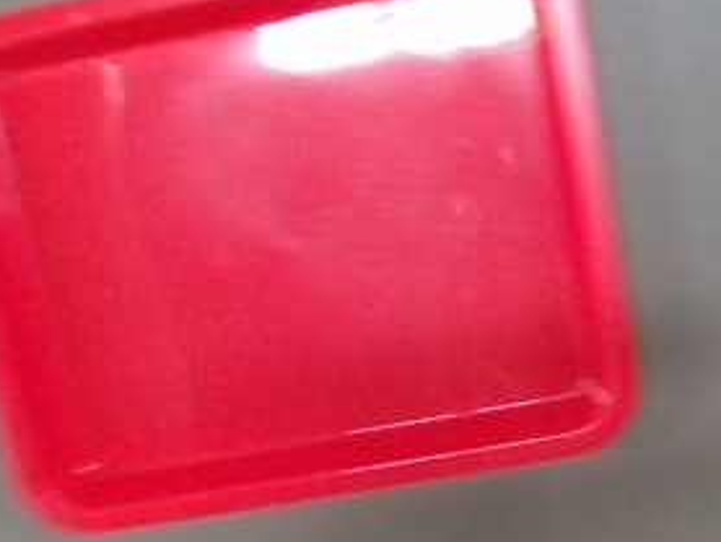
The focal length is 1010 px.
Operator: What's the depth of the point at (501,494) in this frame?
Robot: 0.534 m
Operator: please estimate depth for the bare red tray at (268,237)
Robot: 0.536 m
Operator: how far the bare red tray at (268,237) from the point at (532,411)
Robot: 0.165 m
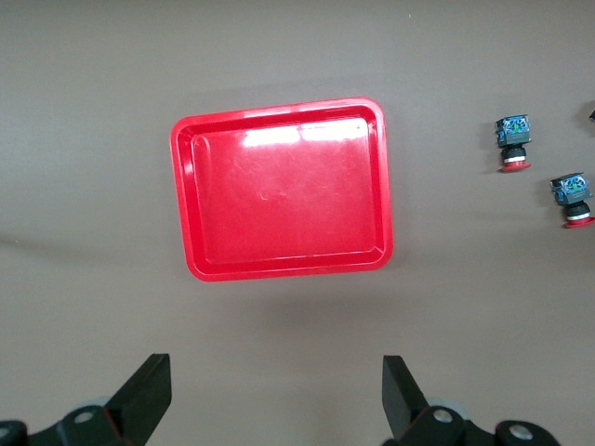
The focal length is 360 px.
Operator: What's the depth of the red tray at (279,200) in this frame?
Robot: 0.589 m
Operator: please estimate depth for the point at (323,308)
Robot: 0.610 m
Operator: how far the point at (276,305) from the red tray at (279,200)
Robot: 0.179 m
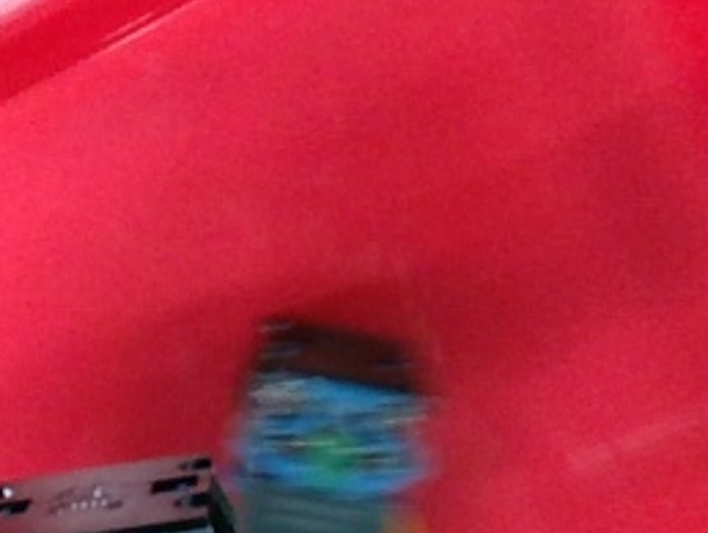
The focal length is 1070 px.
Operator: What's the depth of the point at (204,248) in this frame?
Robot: 0.218 m
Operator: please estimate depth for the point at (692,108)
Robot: 0.217 m
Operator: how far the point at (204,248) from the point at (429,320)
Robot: 0.050 m
